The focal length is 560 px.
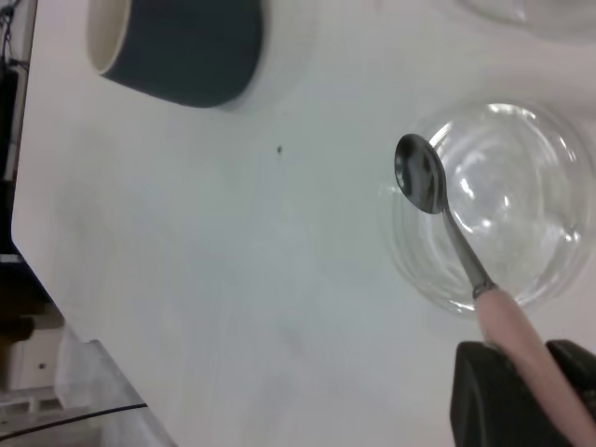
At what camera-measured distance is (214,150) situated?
41.9 centimetres

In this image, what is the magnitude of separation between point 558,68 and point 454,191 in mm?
63

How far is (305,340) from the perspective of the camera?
32.7cm

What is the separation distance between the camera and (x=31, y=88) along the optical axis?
87.2 cm

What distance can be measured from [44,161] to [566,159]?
734 mm

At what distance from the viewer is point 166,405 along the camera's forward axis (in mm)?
460

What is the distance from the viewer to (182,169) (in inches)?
18.02

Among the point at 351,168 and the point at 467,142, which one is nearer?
the point at 467,142

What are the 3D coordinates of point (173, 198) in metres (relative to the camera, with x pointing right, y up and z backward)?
(-0.099, 0.025, -0.469)

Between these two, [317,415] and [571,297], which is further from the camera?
[317,415]

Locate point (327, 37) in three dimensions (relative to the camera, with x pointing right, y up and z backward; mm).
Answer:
(19, 108, -321)

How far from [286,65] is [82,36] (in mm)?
428

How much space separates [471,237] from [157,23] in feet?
0.69

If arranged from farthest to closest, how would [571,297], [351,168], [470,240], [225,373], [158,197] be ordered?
[158,197] → [225,373] → [351,168] → [470,240] → [571,297]

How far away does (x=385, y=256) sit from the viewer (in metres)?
0.28

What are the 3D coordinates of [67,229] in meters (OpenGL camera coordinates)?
(-0.274, -0.001, -0.693)

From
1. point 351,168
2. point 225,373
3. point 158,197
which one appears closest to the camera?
point 351,168

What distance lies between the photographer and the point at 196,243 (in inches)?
17.09

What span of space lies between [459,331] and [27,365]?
364.5 centimetres

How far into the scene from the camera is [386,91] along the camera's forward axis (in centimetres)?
28.4

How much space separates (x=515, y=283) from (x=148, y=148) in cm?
37.2

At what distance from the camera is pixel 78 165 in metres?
0.67

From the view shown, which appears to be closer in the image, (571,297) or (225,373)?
(571,297)
